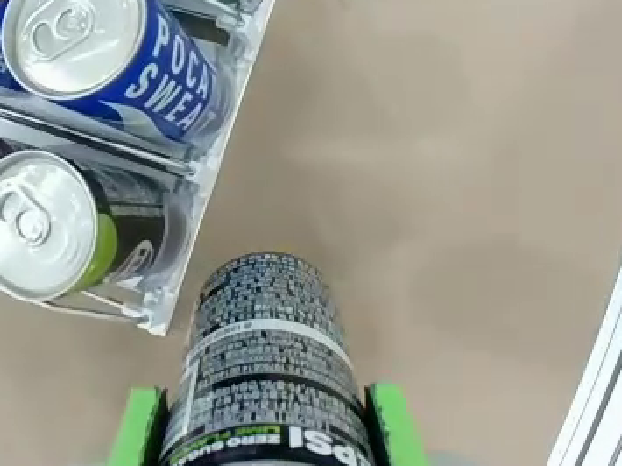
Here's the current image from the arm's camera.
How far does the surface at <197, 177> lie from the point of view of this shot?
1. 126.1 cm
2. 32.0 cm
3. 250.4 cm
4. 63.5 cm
2. 32.0 cm
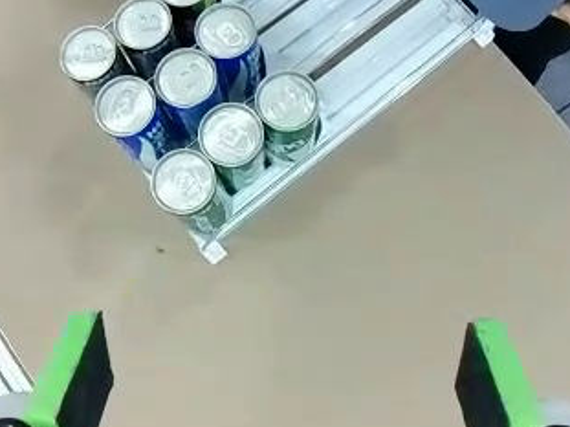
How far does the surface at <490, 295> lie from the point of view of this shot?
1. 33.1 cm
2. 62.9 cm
2. 62.9 cm
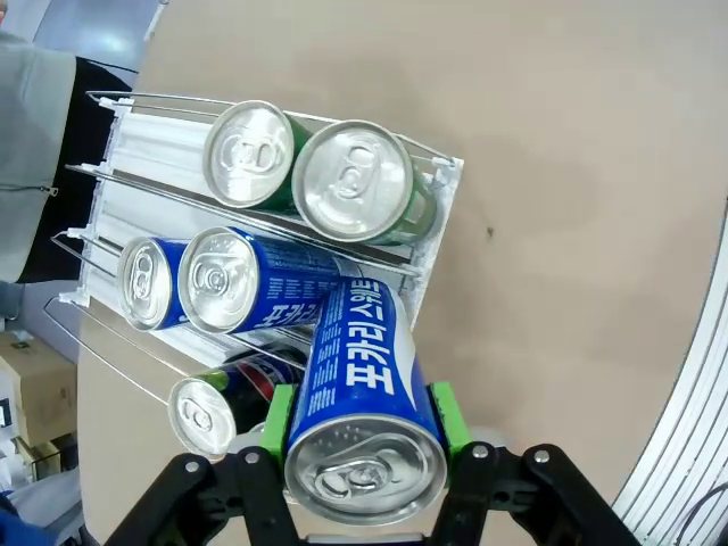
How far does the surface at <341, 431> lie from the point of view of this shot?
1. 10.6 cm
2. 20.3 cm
1. 10.6 cm
